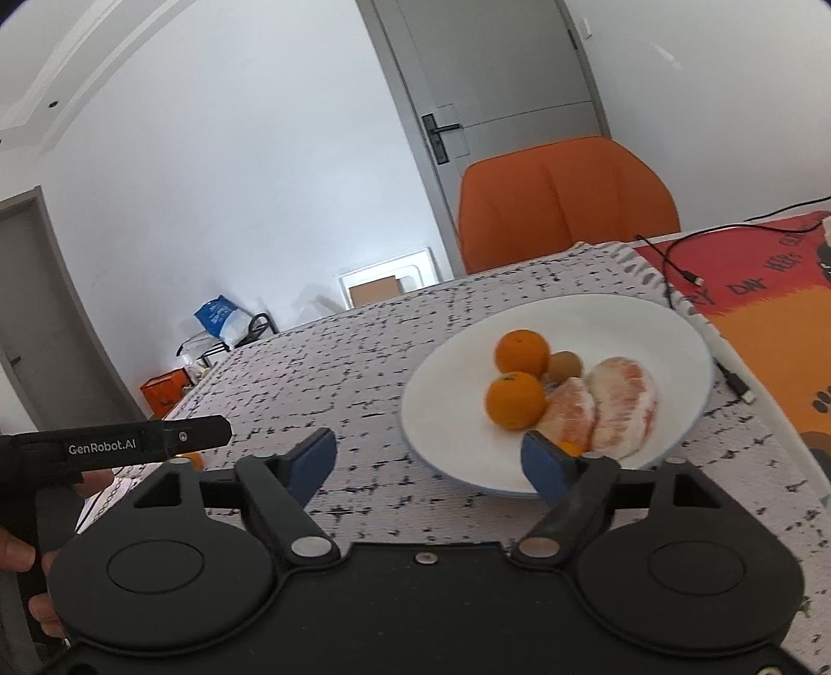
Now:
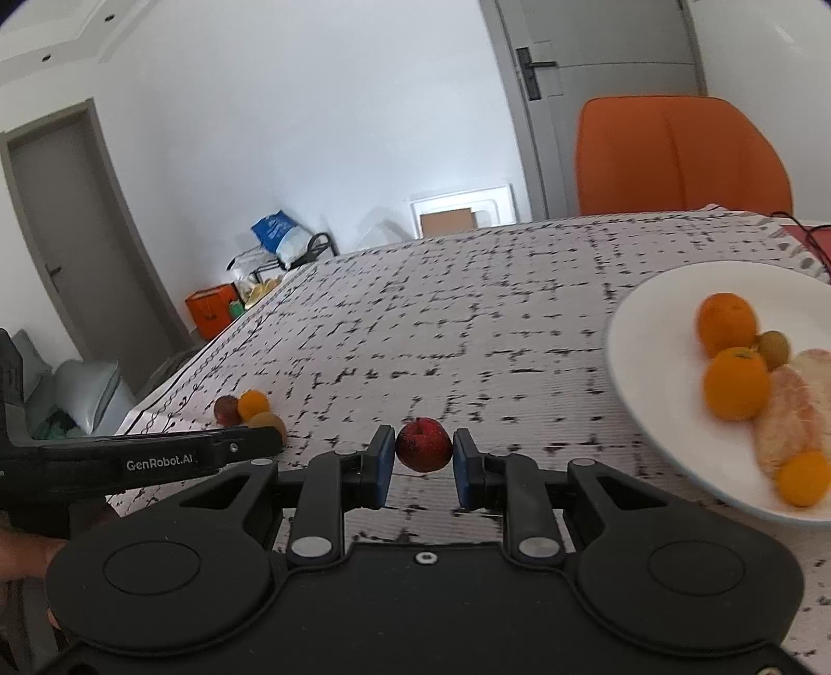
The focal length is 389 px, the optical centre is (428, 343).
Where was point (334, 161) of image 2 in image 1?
[265, 243]
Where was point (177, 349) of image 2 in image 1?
hidden
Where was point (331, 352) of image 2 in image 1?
[245, 418]
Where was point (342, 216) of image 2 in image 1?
[278, 296]
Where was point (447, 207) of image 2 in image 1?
[373, 277]
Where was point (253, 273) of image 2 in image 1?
[201, 357]
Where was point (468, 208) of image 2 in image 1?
[392, 276]
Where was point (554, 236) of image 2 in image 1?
[424, 302]
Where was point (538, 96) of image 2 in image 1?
[446, 160]
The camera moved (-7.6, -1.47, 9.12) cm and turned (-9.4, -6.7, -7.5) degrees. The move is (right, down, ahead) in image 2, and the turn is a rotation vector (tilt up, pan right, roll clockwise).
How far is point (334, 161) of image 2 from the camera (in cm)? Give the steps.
Same point in image 1: (265, 243)
Lens distortion: too large to triangulate
Depth by eye: about 169.7 cm
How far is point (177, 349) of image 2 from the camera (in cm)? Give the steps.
Same point in image 1: hidden, so can't triangulate
Depth by eye: about 242.2 cm
